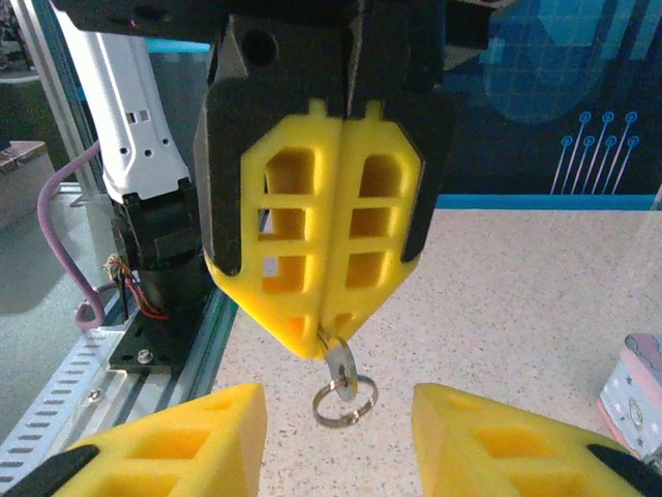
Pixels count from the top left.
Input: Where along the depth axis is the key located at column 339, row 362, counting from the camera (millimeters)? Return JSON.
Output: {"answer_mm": 91}
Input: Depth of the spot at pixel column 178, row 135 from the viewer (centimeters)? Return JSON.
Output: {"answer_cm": 67.0}
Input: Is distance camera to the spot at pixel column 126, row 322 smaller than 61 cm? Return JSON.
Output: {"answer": true}
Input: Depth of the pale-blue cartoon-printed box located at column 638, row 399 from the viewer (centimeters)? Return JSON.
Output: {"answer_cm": 29.3}
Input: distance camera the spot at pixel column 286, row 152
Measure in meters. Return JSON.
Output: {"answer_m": 0.081}
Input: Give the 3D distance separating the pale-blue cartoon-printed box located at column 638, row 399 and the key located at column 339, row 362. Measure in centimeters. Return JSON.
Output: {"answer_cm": 31.1}
